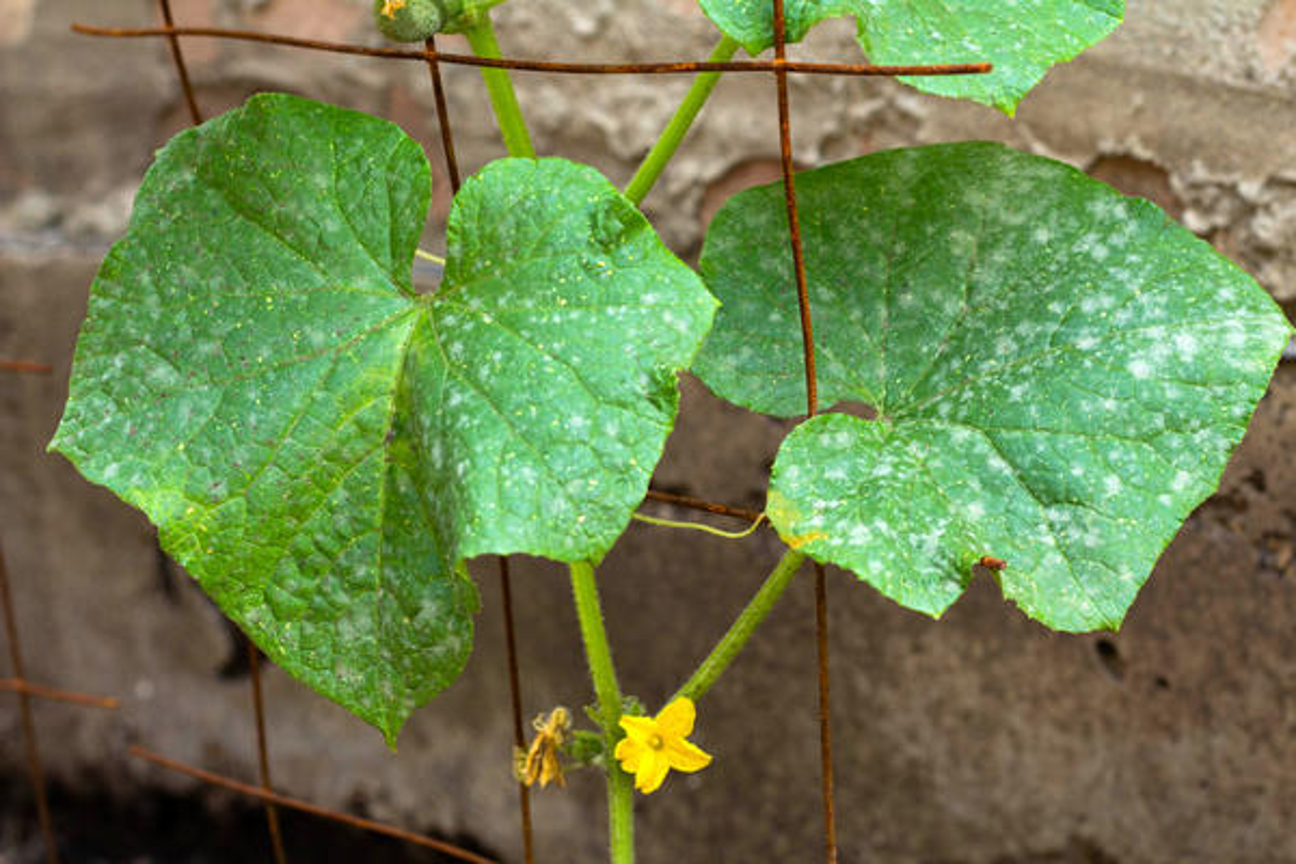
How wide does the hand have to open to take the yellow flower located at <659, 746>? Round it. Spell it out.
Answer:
One inch
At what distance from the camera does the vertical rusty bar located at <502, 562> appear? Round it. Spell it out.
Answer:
Twenty inches
